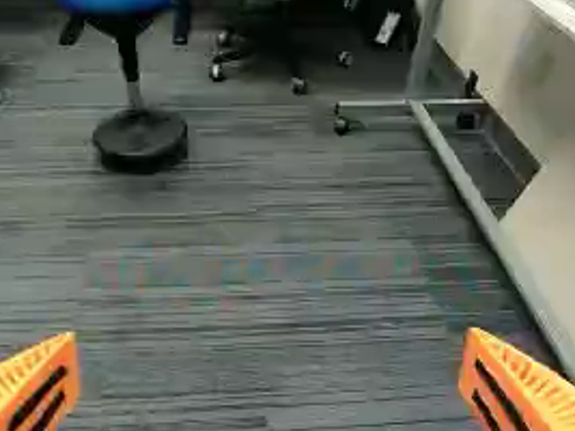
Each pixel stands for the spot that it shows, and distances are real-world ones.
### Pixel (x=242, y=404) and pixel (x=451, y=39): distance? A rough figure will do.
About 181cm.

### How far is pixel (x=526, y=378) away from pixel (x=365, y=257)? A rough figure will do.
About 128cm.

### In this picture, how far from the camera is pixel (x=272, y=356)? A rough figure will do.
About 116cm.

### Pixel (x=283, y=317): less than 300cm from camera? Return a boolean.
True

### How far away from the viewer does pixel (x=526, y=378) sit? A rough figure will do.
About 15cm.

